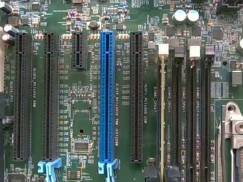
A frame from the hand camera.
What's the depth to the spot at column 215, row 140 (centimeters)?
Around 18.7cm.
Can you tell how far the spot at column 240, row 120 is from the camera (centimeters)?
I'd say 18.2cm.
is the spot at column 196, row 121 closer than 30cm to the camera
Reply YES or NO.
YES
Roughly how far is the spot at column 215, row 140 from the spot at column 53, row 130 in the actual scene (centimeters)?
About 11.4cm apart.
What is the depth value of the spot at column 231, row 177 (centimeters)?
Close to 18.2cm.
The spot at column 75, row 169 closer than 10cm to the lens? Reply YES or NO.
NO
